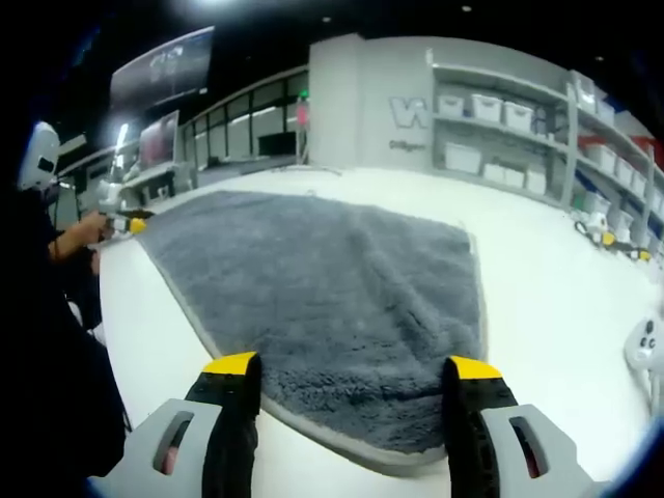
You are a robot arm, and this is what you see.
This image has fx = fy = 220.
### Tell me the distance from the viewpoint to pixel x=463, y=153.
1.84 m.

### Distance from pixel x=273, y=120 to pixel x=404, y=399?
4.76 m.

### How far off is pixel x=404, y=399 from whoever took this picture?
0.09 m.

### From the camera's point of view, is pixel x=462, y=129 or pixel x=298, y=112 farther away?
Pixel x=298, y=112.

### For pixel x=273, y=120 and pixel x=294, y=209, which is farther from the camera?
Pixel x=273, y=120.

